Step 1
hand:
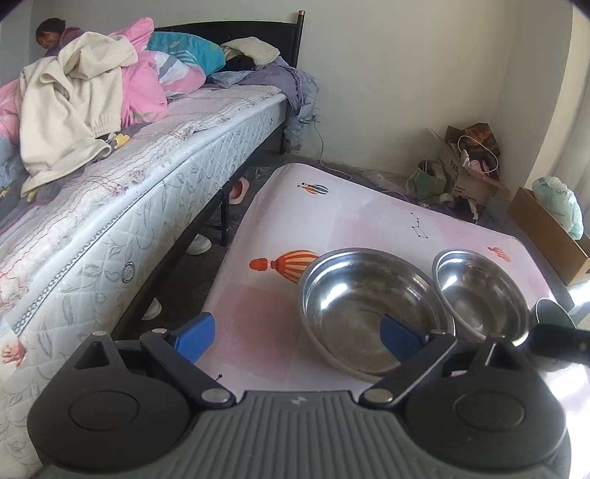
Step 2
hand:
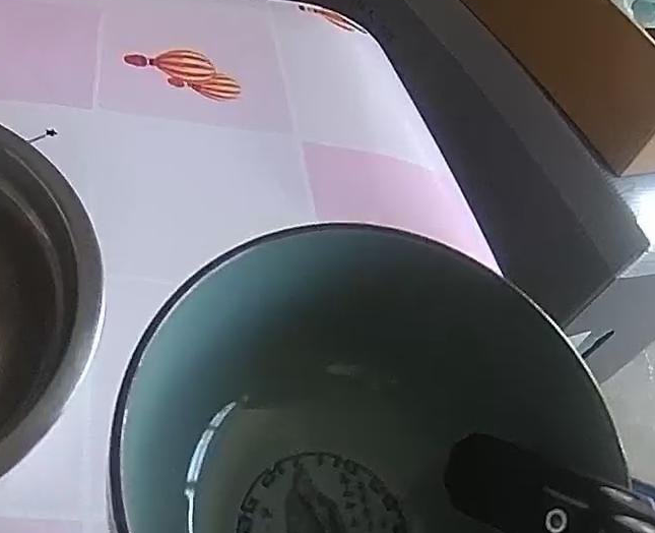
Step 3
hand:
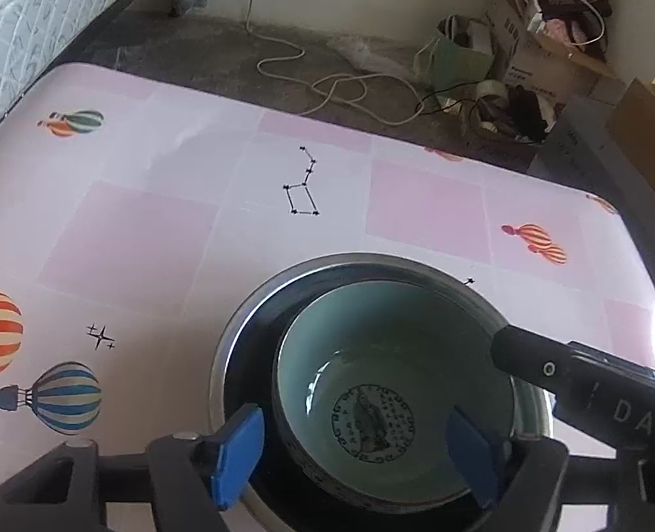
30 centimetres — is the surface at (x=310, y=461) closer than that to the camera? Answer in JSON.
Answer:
{"estimate": true}
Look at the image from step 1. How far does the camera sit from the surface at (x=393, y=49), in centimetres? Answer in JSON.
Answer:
{"estimate_cm": 123.9}
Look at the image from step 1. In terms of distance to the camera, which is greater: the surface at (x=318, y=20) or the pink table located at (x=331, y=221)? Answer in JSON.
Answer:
{"estimate": "surface at (x=318, y=20)"}
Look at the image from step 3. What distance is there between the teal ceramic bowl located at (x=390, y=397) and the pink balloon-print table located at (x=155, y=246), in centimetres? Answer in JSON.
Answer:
{"estimate_cm": 17.3}
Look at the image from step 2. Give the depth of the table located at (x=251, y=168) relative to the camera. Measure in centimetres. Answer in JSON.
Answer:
{"estimate_cm": 35.5}
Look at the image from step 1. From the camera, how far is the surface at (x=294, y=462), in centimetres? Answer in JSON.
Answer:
{"estimate_cm": 4.0}
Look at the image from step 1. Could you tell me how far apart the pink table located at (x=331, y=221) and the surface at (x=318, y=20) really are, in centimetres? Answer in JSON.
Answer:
{"estimate_cm": 153.8}
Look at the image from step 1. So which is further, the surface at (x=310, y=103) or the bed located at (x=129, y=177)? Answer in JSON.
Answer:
{"estimate": "surface at (x=310, y=103)"}
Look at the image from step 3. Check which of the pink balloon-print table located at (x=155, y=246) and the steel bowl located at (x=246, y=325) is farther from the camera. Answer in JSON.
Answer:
{"estimate": "pink balloon-print table"}
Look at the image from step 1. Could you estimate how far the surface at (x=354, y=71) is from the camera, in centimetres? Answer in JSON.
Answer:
{"estimate_cm": 138.2}
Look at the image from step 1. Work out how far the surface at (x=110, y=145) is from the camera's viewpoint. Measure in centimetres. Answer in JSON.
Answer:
{"estimate_cm": 47.0}
